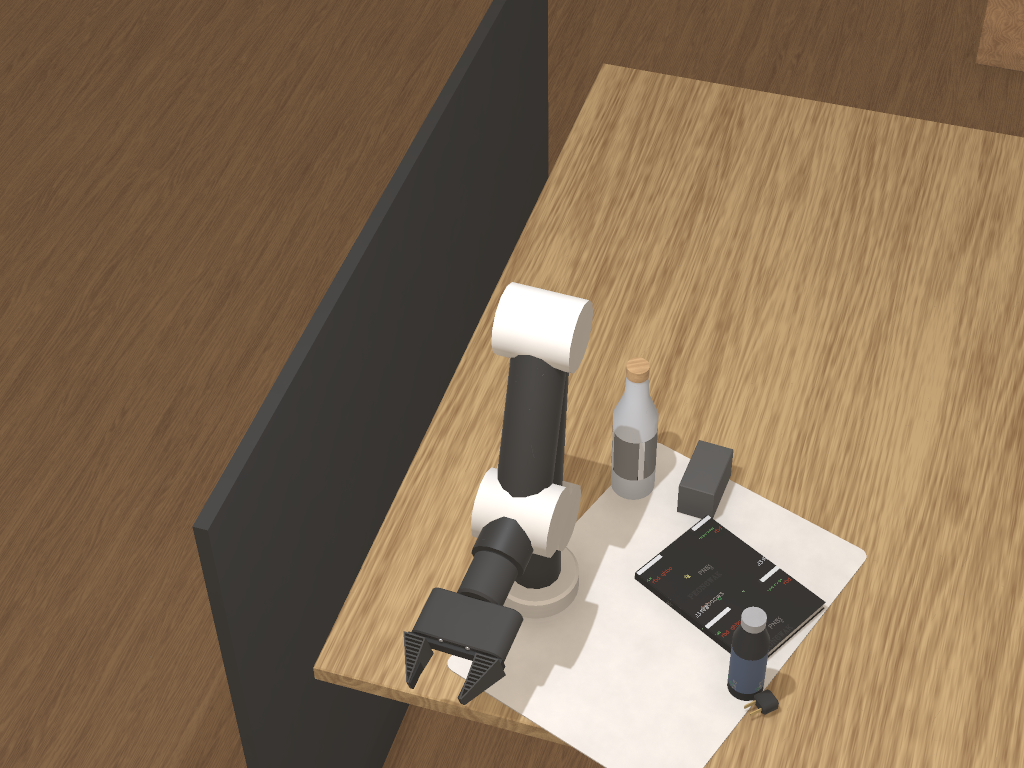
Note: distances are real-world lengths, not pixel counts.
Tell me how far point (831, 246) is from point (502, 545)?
993 millimetres

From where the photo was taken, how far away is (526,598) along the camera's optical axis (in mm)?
2326

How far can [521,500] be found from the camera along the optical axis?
2.103m

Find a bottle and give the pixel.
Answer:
(749,655)

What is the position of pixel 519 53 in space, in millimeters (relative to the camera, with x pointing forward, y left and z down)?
(3032, -13, -552)

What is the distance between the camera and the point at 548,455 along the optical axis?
6.897 ft

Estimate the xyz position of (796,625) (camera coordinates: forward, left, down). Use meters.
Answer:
(2.315, -0.362, 0.308)

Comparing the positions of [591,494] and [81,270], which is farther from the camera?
[81,270]

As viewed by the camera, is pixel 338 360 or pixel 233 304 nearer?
pixel 338 360

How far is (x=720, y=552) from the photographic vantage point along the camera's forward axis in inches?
94.44

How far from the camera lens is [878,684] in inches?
89.33

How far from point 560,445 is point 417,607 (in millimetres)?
339

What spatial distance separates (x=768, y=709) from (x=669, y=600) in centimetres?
20.2

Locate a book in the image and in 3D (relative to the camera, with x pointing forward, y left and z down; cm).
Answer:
(726,585), at (236.1, -27.9, 26.2)

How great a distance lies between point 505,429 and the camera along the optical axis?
2104 millimetres

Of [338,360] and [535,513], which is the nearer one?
[535,513]

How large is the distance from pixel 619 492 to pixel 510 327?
1.635 ft

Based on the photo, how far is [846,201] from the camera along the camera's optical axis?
2.910 meters

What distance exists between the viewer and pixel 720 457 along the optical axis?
96.73 inches
